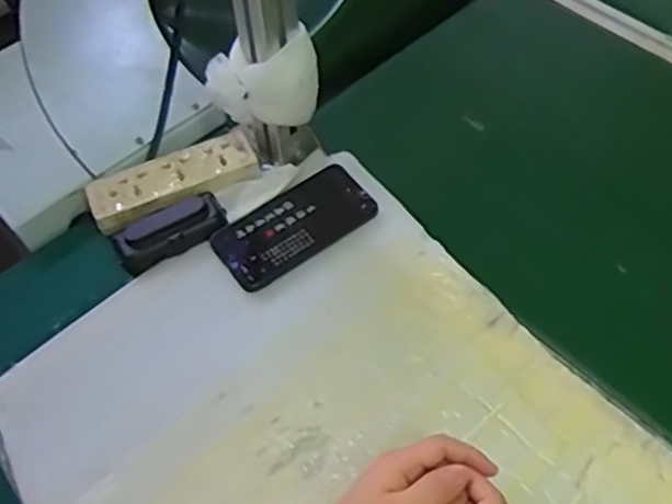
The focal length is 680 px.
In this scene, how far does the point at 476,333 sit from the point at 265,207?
0.785ft

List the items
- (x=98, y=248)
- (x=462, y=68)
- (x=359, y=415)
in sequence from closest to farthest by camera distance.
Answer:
(x=359, y=415) → (x=98, y=248) → (x=462, y=68)

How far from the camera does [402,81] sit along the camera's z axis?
76.7 centimetres

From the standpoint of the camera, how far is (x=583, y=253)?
2.522ft

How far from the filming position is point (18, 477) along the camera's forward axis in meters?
0.56

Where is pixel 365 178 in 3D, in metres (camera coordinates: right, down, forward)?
(0.030, -0.074, 0.688)

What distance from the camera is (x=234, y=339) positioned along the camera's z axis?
0.61 metres

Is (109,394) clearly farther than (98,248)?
No

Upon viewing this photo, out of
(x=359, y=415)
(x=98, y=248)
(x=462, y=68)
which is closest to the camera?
(x=359, y=415)

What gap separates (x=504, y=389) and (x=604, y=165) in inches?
12.12

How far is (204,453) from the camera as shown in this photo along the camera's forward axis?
55.6 centimetres

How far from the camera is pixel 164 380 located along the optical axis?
592 millimetres

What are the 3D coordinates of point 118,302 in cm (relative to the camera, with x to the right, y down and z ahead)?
(-20.0, 4.7, 63.1)

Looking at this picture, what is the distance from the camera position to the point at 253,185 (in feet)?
2.29

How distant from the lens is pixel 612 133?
2.397 ft

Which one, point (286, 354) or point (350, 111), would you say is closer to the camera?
point (286, 354)

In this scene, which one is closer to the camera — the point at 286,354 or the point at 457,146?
the point at 286,354

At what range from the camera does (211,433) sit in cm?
56.5

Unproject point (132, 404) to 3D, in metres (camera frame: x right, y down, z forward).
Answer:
(-0.174, 0.131, 0.584)

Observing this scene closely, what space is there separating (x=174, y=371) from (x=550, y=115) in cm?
47.4

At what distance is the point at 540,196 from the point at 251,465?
0.43 meters

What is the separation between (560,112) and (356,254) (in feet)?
0.94

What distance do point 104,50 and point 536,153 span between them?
52.1 cm
